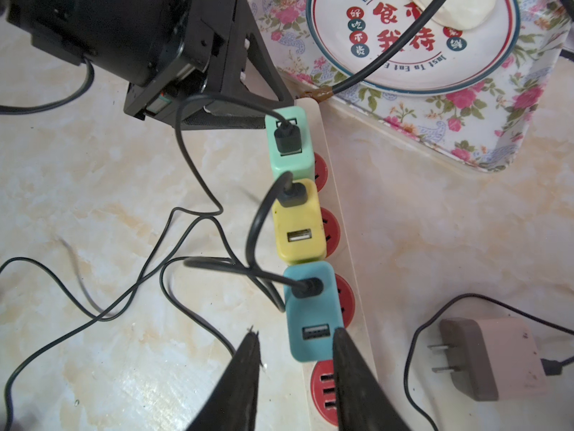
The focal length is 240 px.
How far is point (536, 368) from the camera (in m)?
0.15
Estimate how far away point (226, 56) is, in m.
0.14
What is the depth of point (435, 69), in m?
0.24
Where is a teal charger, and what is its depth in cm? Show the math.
Location: (310, 310)
Edge pixels: (286, 314), (341, 308)
Apparent span = √((341 - 286)² + (314 - 308)²) = 55 px
Actual span ≈ 2.6 cm
Distance from the camera = focal length · actual span / apparent span = 240 · 2.6 / 55 = 11.3 cm
